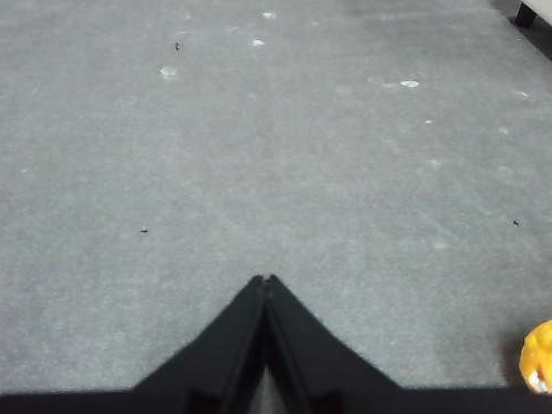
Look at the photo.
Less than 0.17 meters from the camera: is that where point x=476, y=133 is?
no
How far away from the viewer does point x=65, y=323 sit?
0.241 meters.
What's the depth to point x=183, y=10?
That's 0.535 meters.
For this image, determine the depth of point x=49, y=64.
Looks like 0.428 meters.
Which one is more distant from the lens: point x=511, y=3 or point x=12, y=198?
My answer is point x=511, y=3.
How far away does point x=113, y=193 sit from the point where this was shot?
I'd estimate 0.311 meters.
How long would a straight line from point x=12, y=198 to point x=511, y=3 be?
~0.572 meters
